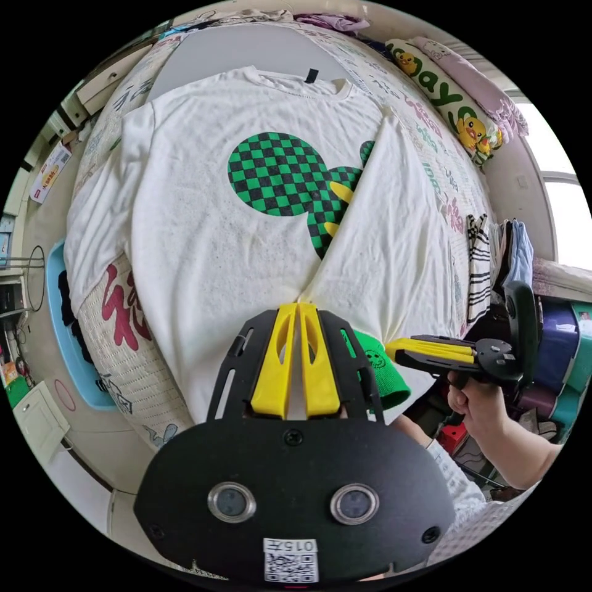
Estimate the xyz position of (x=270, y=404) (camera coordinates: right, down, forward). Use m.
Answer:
(-0.011, 0.041, 0.062)

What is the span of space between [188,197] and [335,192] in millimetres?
177

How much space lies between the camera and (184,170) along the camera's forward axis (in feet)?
0.442

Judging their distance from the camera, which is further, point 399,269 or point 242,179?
point 399,269

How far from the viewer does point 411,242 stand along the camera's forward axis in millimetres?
253

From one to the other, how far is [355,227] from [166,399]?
33.8 cm

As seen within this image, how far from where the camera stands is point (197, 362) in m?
0.163

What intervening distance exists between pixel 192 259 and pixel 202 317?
0.060 metres

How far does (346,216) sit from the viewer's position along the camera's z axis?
20.1 centimetres

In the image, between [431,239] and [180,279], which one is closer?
[180,279]

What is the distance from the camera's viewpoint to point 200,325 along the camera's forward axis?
0.163 meters

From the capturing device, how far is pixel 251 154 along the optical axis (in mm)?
157

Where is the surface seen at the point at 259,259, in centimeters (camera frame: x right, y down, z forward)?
(-4.1, -4.5, 17.7)

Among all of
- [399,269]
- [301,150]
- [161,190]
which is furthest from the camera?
[399,269]

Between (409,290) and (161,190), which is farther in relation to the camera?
(409,290)

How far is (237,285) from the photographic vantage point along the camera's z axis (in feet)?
0.565

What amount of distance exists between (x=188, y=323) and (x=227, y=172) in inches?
6.70

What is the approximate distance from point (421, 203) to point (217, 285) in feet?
1.253

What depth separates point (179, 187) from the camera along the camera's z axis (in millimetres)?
137

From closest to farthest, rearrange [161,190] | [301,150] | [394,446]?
[394,446]
[161,190]
[301,150]

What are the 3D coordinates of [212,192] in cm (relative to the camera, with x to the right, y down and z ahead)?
(-9.3, -11.8, 15.1)

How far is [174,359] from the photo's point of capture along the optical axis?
0.154 metres

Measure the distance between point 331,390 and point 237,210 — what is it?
18.3cm
